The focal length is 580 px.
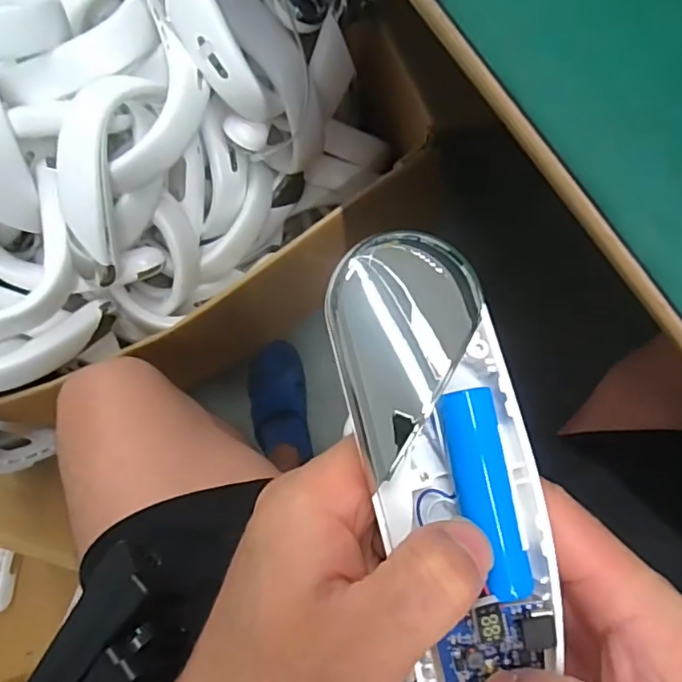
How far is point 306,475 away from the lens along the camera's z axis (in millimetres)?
181

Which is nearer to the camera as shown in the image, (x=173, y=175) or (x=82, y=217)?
(x=82, y=217)

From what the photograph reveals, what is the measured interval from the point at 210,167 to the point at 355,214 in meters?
0.214

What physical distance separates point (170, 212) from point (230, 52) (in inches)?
7.34

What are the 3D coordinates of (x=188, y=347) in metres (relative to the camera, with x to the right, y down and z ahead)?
(-0.173, 0.011, 0.657)

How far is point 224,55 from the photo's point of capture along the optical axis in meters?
0.597

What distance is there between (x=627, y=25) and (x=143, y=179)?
1.589 ft

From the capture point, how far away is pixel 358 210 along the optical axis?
632mm

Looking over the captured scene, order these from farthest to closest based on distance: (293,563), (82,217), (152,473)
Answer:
(82,217)
(152,473)
(293,563)

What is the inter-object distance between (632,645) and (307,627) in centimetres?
9.8

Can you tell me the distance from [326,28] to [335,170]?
0.750 ft

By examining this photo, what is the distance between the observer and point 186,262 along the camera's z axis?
71.4 centimetres

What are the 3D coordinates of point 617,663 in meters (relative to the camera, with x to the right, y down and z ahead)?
(0.084, 0.099, 0.169)

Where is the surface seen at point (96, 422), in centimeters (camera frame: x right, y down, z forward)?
(-20.3, 7.0, 47.7)

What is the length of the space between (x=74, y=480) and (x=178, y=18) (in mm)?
443

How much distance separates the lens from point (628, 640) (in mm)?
168

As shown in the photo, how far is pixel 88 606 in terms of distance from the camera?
0.210m

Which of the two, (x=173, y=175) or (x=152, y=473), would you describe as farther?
(x=173, y=175)

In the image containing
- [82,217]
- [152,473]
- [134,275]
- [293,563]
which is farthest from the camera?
[134,275]

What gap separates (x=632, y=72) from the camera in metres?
0.278

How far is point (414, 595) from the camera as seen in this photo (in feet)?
0.489

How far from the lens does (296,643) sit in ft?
0.507
